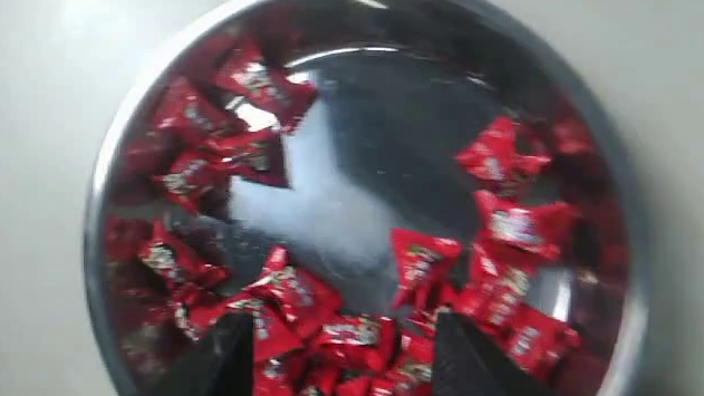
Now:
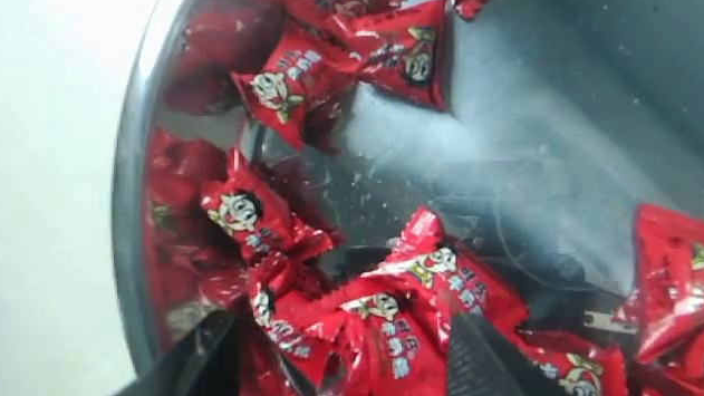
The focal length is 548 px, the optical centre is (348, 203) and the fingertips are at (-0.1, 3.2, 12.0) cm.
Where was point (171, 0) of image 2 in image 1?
[113, 138]
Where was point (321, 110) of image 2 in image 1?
[210, 193]
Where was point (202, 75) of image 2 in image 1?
[134, 179]
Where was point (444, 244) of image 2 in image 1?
[289, 264]
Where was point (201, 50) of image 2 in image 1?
[132, 165]
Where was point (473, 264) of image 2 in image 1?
[307, 275]
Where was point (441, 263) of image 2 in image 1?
[286, 274]
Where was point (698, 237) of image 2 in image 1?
[417, 240]
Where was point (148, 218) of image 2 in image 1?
[108, 275]
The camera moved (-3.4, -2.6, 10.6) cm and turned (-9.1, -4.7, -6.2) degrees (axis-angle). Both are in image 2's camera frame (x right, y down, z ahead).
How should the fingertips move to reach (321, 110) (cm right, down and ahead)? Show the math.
Same point in image 1: (210, 193)
Lens distortion: small
Corrected for the turn = (210, 193) rotated by (9.1, 4.7, 6.2) degrees = (262, 93)
Parallax in x = 262 - 321 = -59 px
Pixels from centre = 262 - 348 = -86 px
Depth = (focal length · move right - pixels from centre · move ahead) / parallax = (548 · (-3.4) - (-86) · 10.6) / (-59) = (-1863.2 - (-911.6)) / (-59) = -951.6 / (-59) = 16.1 cm
Right of the camera = (x - centre x) · depth / focal length = (321 - 348) · 16.1 / 548 = -0.8 cm
Down from the camera = (y - centre y) · depth / focal length = (110 - 203) · 16.1 / 548 = -2.7 cm
Offset = (right, down, depth) - fingertips = (-0.8, -2.7, 16.1) - (-0.1, 3.2, 12.0) = (-0.7, -5.9, 4.1) cm
Between the fingers? no
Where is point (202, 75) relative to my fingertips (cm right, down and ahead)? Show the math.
Same point in image 1: (134, 179)
Lens distortion: small, but the parallax is too slight for a reliable depth
Estimated depth ≈ 15.1 cm
Right of the camera = (x - centre x) · depth / focal length = (202 - 348) · 15.1 / 548 = -4.0 cm
Down from the camera = (y - centre y) · depth / focal length = (75 - 203) · 15.1 / 548 = -3.5 cm
Offset = (right, down, depth) - fingertips = (-4.0, -3.5, 15.1) - (-0.1, 3.2, 12.0) = (-3.9, -6.7, 3.1) cm
Between the fingers? no
